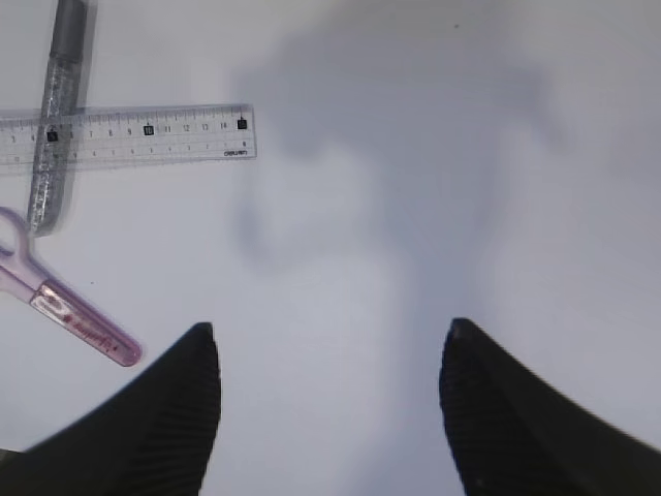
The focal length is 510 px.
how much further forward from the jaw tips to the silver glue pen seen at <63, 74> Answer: 18.7 centimetres in the pointing direction.
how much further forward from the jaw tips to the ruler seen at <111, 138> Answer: 18.2 centimetres in the pointing direction.
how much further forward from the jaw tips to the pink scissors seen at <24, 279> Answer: 16.4 centimetres in the pointing direction.
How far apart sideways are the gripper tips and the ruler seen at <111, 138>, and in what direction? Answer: Probably 11.7 centimetres left.
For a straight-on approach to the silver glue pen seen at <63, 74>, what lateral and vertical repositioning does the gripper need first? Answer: It needs 13.8 centimetres left and 3.5 centimetres up.
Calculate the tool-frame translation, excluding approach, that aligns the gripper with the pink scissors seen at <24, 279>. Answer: Aligning the claw with the pink scissors seen at <24, 279> in the gripper's frame takes 17.4 centimetres left and 7.7 centimetres down.
